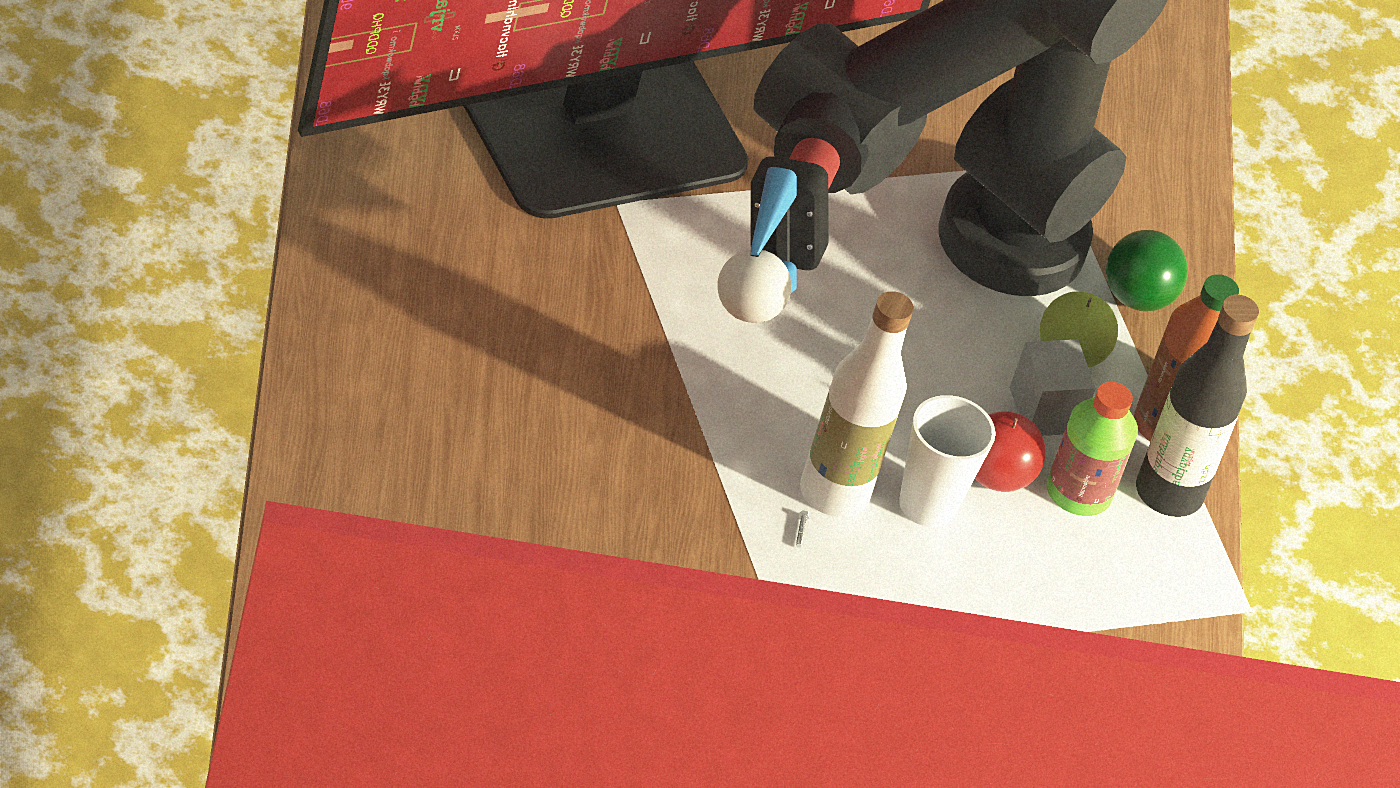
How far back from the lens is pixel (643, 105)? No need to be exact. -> 17 ft.
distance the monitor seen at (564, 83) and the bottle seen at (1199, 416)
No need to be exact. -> 2 ft.
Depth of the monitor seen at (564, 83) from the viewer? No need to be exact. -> 17 ft.
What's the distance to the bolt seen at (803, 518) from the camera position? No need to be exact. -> 16 ft.
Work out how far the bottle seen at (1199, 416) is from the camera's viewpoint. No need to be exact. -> 16 ft.
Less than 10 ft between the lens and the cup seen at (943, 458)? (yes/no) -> No.
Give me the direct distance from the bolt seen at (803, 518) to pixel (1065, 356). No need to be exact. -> 1 ft.
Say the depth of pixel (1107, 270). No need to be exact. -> 17 ft.
